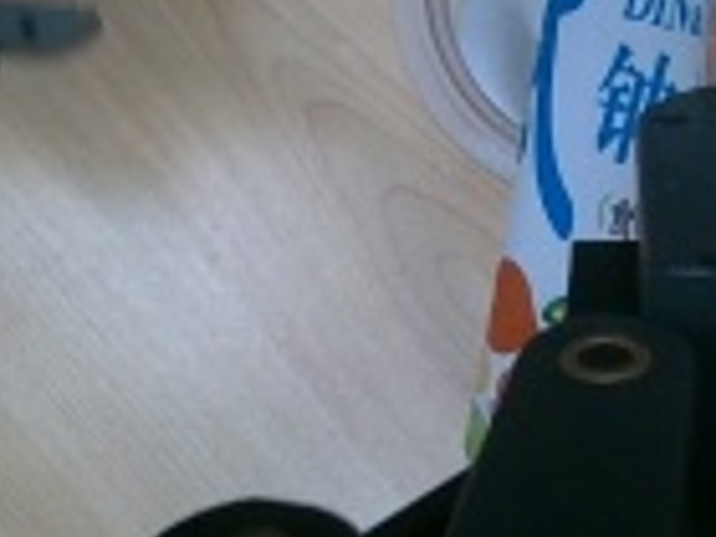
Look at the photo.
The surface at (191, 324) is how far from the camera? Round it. roughly 30 cm
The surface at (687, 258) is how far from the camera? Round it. roughly 8 cm
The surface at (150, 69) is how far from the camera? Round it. roughly 30 cm
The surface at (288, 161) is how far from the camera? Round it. roughly 30 cm
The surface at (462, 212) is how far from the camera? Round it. roughly 28 cm
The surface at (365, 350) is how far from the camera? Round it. roughly 29 cm
